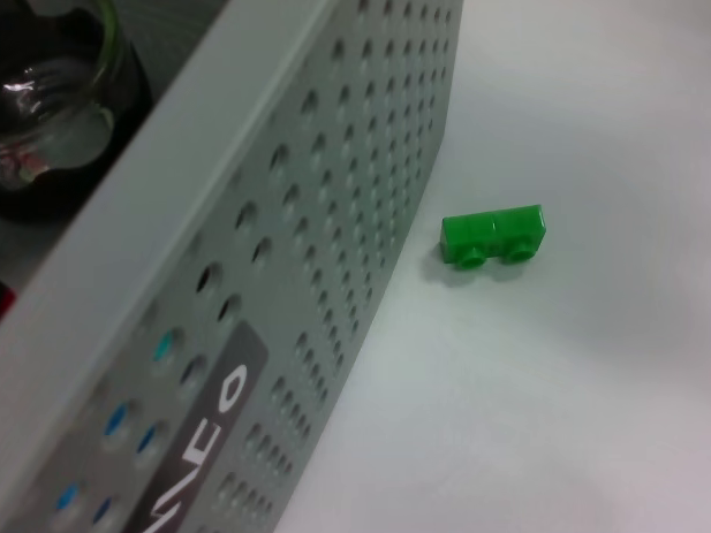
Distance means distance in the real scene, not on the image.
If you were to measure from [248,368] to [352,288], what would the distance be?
2.12 inches

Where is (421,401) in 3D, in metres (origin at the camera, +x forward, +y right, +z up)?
(0.216, 0.020, -0.042)

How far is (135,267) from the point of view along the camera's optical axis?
0.062m

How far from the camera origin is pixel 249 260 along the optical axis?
10.2 centimetres

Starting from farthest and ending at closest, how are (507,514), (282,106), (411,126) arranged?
1. (507,514)
2. (411,126)
3. (282,106)

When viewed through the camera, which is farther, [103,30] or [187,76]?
[103,30]

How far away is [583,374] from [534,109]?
10.1cm

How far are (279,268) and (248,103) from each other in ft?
0.158

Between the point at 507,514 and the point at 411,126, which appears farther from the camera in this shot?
the point at 507,514

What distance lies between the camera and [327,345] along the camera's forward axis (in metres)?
0.164

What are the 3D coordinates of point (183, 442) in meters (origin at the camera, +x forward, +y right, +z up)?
(0.103, -0.025, -0.026)

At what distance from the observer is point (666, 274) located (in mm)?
229

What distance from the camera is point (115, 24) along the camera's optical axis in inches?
8.39

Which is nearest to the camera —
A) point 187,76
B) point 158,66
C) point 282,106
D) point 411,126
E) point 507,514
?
point 187,76

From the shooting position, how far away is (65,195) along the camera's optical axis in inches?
9.11

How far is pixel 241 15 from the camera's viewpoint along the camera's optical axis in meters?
0.074

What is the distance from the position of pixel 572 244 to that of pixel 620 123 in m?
0.053

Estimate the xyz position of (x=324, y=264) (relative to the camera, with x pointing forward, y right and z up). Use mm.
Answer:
(139, -6, 0)

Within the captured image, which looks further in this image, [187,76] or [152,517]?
[152,517]

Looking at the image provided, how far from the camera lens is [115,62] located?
0.214 m

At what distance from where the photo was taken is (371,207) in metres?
0.159

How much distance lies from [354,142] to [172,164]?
67 mm

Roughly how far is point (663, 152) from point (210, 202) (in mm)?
221
